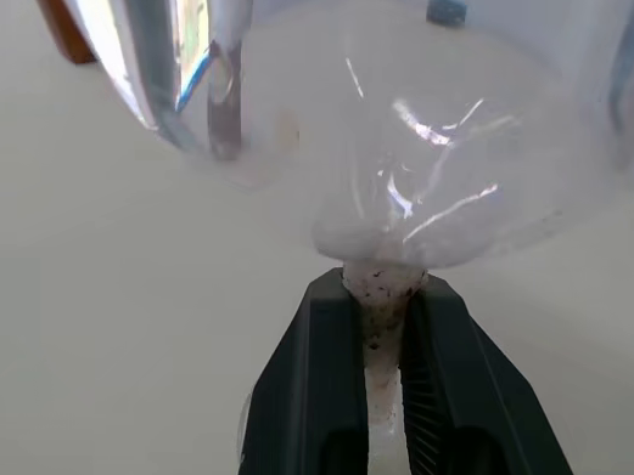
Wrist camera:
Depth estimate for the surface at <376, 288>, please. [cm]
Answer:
7.8 centimeters
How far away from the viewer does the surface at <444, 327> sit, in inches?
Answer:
2.8 inches
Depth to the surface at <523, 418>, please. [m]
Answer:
0.063 meters
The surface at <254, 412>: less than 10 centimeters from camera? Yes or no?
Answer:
yes
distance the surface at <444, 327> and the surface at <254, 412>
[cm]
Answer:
3.0 centimeters
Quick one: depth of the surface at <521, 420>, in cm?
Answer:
6.2 centimeters
